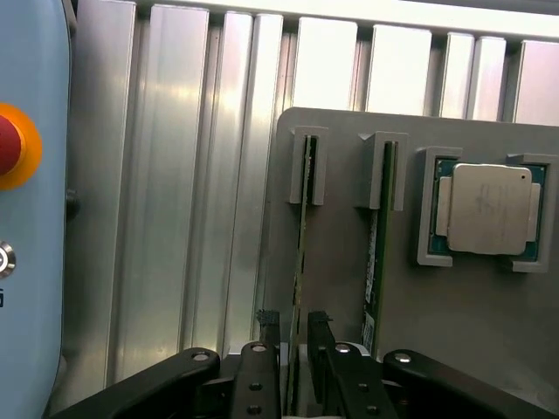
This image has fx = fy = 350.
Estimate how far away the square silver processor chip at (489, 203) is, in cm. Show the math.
True span ≈ 4.3 cm
Edge pixels: (486, 253), (492, 165)
Span in the image = sqrt((492 - 486)^2 + (253 - 165)^2) = 88 px
Depth = focal length * true span / span in the image = 350 * 4.3 / 88 = 17.1 cm
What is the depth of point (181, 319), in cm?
18.6
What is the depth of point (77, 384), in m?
0.188
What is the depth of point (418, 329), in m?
0.180
